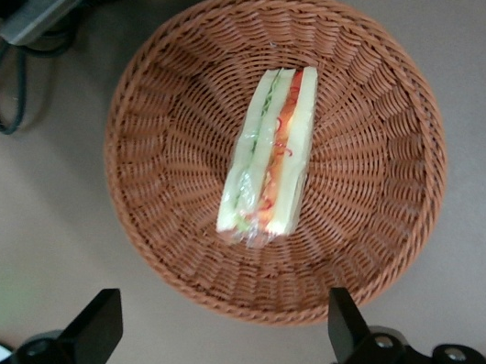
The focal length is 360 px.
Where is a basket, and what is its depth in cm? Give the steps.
Location: (360, 138)
Endpoints: (105, 156), (446, 156)
Size in the image = 446 − 105 = 341 px
True size ≈ 28.8 cm
Depth = focal length × true size / size in the image = 360 × 28.8 / 341 = 30.4 cm
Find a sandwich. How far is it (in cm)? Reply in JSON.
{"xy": [269, 165], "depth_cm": 24.9}
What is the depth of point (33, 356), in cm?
9.8
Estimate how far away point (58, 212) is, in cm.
40.9
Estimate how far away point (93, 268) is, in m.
0.42
